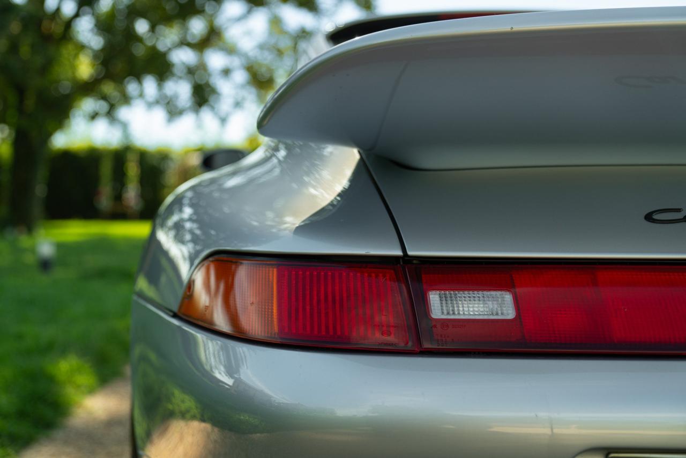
The distance from the red brake light lens at <302, 303> to the clear reverse light lens at <471, 304> is 25cm.
The red brake light lens at <302, 303> is at a depth of 146cm.
The estimated depth of the spot at <462, 99> from the camera is 141cm.
A straight line from the spot at <604, 346> to the spot at <413, 125> would be 42cm long.
